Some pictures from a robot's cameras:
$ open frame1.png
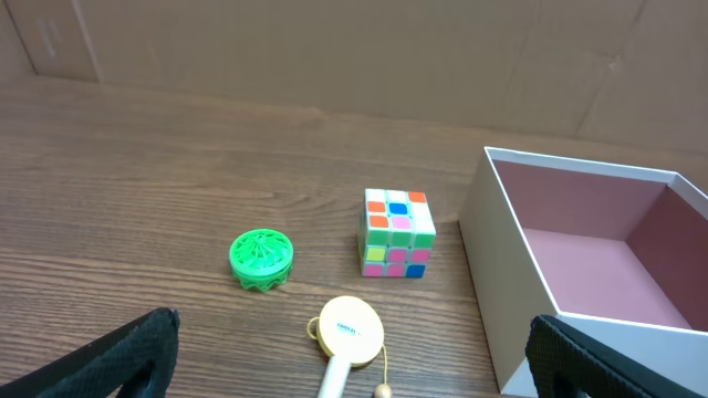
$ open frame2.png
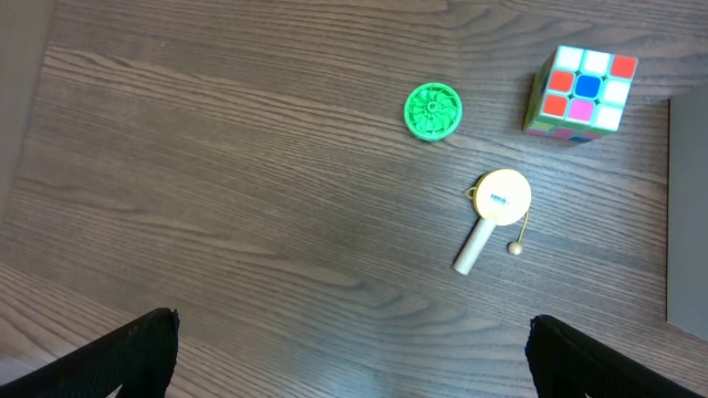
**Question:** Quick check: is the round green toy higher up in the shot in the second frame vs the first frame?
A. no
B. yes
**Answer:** B.

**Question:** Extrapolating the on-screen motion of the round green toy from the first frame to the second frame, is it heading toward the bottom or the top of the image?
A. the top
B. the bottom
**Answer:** A.

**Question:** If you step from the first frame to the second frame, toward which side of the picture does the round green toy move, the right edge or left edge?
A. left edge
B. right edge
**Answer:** B.

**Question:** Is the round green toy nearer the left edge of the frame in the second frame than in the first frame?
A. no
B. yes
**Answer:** A.

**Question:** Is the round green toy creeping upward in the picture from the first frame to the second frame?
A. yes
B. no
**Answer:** A.

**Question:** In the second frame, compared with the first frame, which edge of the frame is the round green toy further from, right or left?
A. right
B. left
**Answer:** B.

